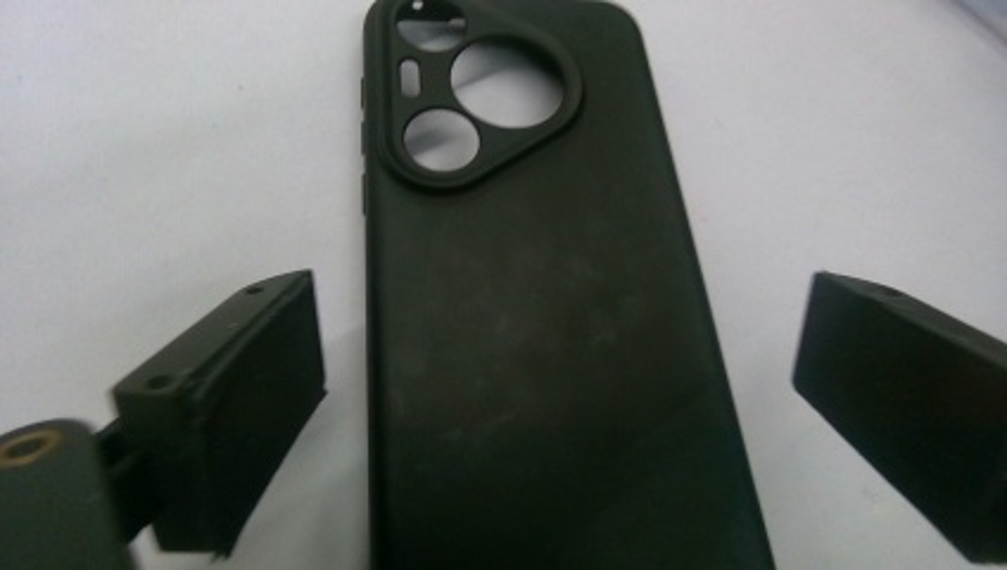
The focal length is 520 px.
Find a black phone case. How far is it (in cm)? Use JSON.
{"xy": [556, 447], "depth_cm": 10.3}
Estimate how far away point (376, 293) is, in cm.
11.0
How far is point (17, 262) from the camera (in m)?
0.111
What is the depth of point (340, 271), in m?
0.120
